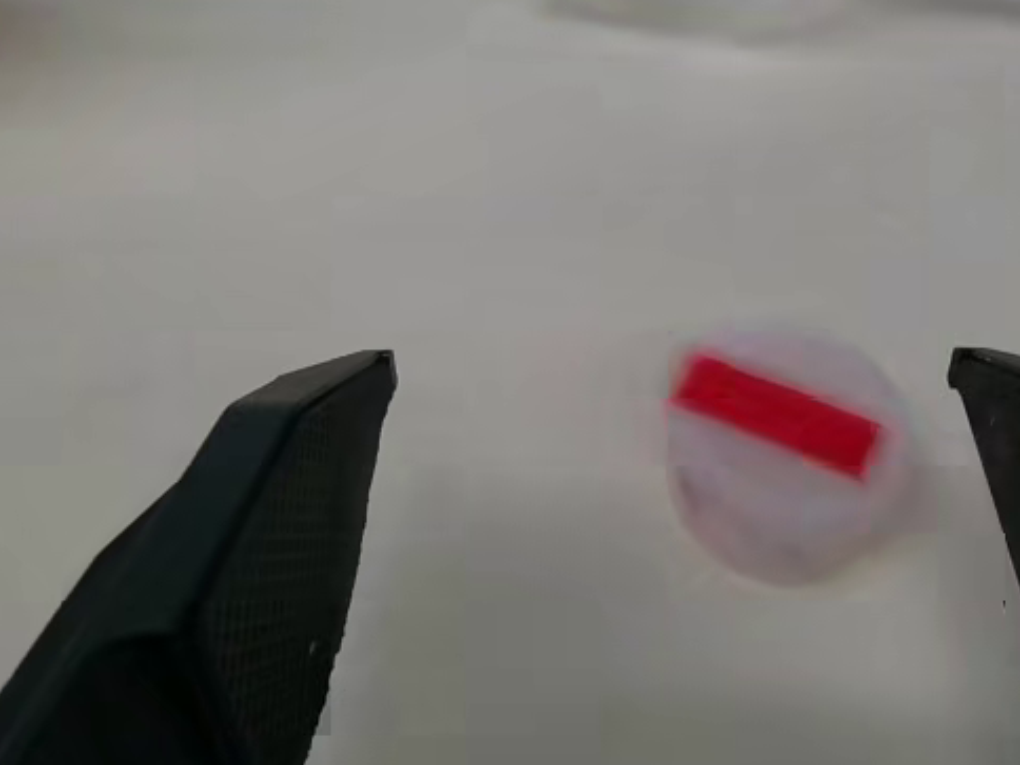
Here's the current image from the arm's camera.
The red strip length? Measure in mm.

36 mm

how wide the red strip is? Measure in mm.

10 mm

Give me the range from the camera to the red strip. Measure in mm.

156 mm

